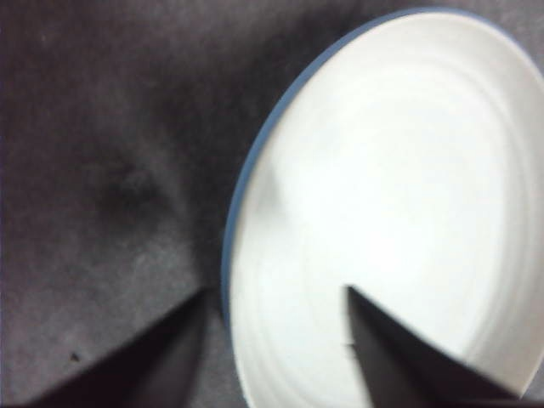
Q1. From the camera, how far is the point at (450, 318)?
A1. 220 millimetres

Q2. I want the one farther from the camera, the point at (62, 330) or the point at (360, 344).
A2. The point at (62, 330)

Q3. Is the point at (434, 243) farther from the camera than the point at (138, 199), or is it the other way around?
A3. The point at (434, 243)

